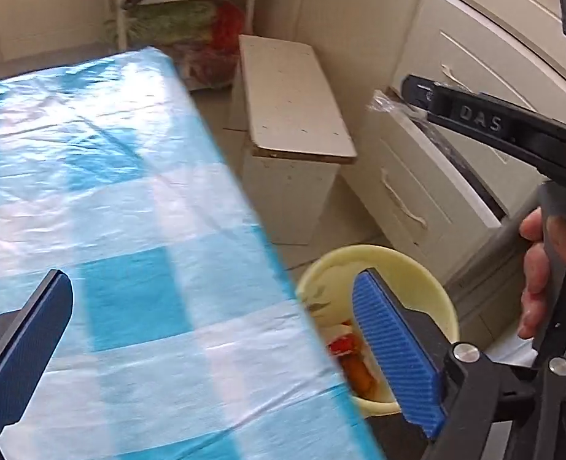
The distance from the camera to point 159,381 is 0.17m.
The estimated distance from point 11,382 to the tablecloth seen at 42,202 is 0.18m.
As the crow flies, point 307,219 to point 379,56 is 0.34m.
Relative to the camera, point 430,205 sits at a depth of 0.61m.
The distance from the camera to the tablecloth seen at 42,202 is 0.21m.
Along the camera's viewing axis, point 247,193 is 0.64m out.
